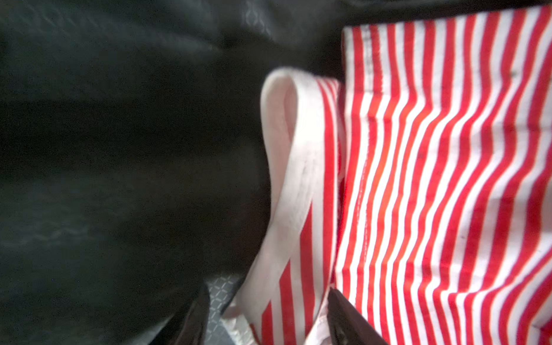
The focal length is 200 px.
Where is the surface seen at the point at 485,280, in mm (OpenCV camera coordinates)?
(113, 54, 108)

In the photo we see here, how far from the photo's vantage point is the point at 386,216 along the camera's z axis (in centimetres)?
11.2

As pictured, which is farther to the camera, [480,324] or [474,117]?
[480,324]

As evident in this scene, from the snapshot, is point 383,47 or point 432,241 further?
point 432,241

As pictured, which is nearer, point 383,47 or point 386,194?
point 383,47

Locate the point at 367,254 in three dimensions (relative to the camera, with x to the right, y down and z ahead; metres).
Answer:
(0.054, 0.046, 0.118)

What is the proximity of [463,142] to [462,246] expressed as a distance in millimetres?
54

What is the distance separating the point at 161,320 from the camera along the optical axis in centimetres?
8.8

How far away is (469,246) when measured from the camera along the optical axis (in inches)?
4.21

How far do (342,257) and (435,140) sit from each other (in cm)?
7.4

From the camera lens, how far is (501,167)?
95 millimetres

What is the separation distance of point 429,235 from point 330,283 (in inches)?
2.40

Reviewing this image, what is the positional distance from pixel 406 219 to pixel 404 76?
70mm

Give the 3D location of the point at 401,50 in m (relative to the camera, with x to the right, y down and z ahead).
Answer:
(0.052, -0.047, 0.087)

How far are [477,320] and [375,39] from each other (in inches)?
6.15

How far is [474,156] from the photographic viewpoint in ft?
0.313

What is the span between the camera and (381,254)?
11.8 cm

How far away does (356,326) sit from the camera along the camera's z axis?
0.067 meters

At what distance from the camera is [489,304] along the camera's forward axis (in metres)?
0.113

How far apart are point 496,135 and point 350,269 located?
9.2 cm

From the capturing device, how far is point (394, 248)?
0.385 feet
